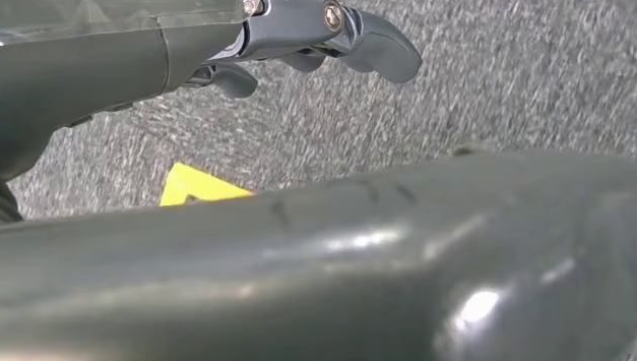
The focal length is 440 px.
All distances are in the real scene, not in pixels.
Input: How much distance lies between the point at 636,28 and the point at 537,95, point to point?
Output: About 4.8 centimetres.
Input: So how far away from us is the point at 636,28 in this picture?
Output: About 19.5 centimetres.
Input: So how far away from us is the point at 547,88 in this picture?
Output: About 21.0 centimetres.
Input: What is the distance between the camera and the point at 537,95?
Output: About 21.2 centimetres.
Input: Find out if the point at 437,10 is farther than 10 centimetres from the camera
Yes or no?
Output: Yes.
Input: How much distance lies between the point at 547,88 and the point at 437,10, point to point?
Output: About 6.6 centimetres.
